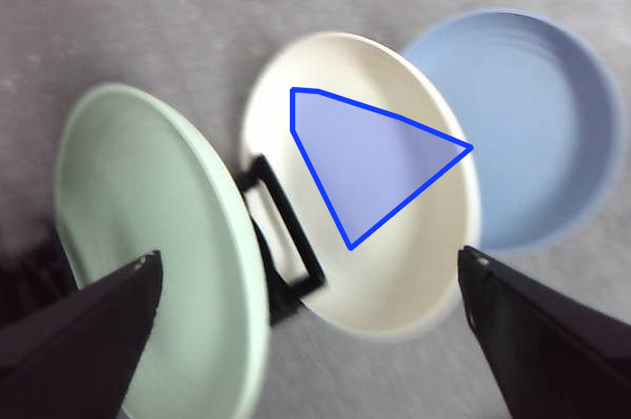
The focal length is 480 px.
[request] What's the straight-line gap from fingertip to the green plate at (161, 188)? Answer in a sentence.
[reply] The distance from the fingertips to the green plate at (161, 188) is 16.8 centimetres.
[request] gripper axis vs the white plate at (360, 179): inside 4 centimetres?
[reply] No
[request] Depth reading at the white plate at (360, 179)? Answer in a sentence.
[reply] The white plate at (360, 179) lies at roughly 33.3 centimetres from the camera.
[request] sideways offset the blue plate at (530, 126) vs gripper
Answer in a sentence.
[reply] Compared with the fingertips, the blue plate at (530, 126) sits off to the side by 17.8 centimetres to the right.
